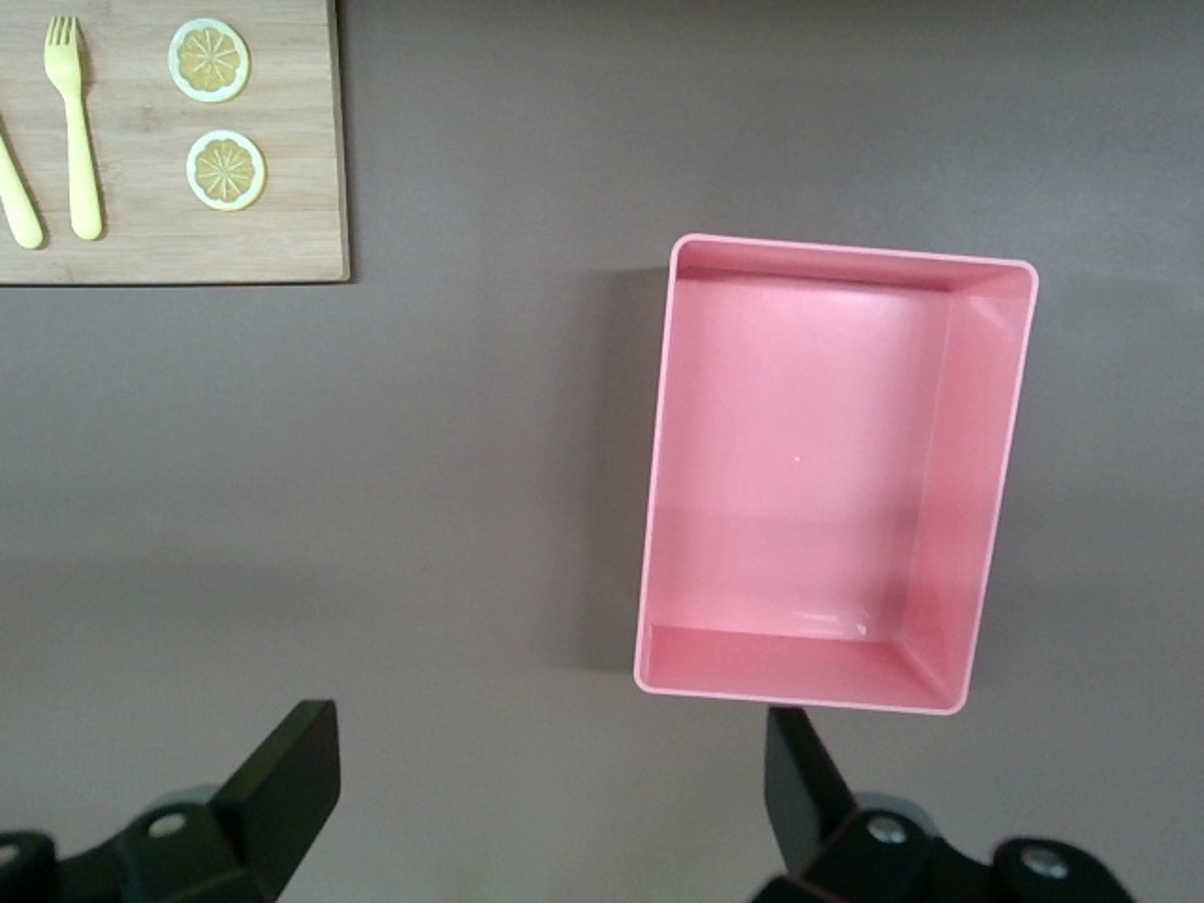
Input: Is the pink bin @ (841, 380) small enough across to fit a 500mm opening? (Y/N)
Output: Y.
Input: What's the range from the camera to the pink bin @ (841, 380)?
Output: 23.2in.
